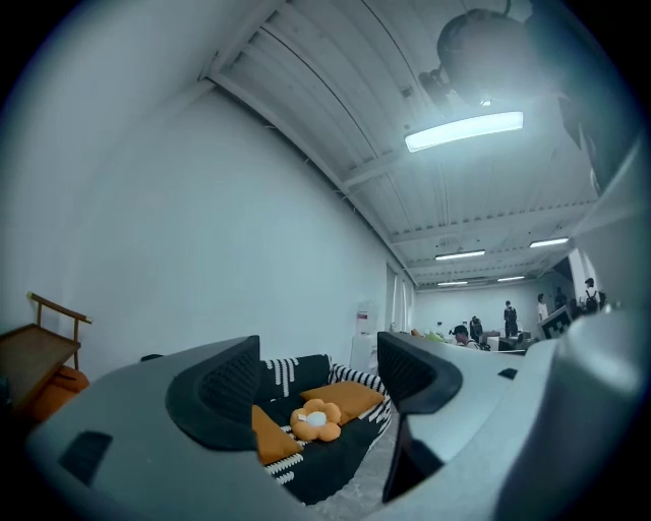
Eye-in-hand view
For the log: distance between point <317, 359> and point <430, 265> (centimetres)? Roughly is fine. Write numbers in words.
Four hundred eight centimetres.

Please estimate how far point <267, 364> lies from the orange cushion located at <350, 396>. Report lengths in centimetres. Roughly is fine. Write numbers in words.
Sixty-three centimetres.

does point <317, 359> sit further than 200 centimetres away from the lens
Nope.

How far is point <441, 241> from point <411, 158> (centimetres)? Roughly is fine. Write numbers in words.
Two hundred fifty-six centimetres.

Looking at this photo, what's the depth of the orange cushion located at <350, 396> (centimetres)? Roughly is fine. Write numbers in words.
Eighty-seven centimetres.

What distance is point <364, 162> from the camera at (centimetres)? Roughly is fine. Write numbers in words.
One hundred seventy-two centimetres.

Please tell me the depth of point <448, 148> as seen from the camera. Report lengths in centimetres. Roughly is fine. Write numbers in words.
One hundred twenty-three centimetres.

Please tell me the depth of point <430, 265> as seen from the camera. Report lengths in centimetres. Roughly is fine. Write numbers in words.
Three hundred eighty-three centimetres.

